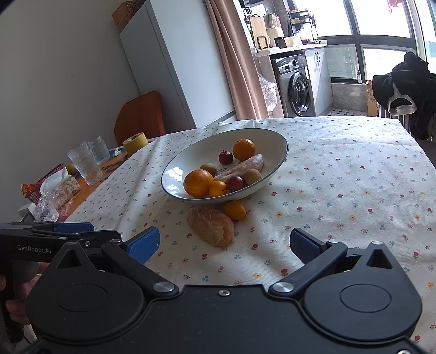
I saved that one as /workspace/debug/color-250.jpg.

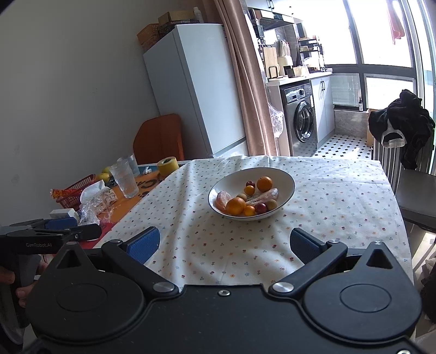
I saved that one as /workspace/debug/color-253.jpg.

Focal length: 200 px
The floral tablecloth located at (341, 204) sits 39 cm from the camera.
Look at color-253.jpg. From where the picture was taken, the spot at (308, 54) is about 228 cm away.
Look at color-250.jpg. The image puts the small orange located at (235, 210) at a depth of 24 cm.
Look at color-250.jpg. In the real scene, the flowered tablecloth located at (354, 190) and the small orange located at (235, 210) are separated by 16 cm, point to point.
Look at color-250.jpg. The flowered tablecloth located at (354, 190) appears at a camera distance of 22 cm.
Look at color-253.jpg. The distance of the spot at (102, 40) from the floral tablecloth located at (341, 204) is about 173 cm.
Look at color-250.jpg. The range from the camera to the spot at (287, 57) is 148 cm.
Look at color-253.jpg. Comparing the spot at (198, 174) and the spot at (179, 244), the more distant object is the spot at (198, 174).
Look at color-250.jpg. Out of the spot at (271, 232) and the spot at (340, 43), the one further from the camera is the spot at (340, 43).
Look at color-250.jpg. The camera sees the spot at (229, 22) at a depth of 99 cm.
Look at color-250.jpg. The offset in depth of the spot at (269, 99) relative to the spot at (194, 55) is 43 cm.
